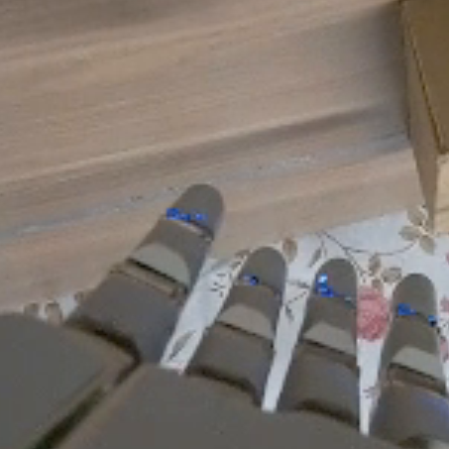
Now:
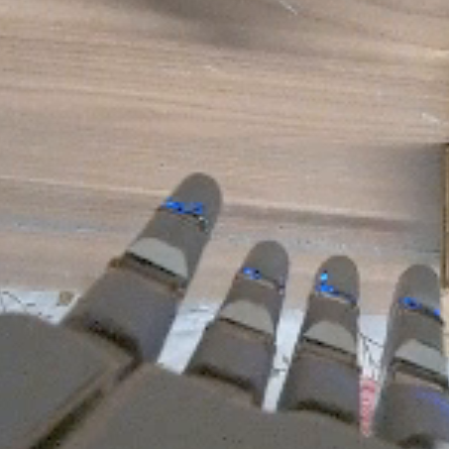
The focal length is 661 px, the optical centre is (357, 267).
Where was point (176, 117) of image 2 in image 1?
[97, 61]
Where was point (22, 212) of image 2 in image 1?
out of view
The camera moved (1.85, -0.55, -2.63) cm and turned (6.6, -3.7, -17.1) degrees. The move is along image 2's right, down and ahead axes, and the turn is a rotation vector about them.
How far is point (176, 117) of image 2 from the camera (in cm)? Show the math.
Match in image 1: (97, 61)
Lens distortion: small, but non-square pixels can throw off triangulation
Depth ≈ 29.4 cm
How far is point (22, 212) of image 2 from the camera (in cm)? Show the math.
Match in image 1: out of view, so can't triangulate
Depth ≈ 44.1 cm
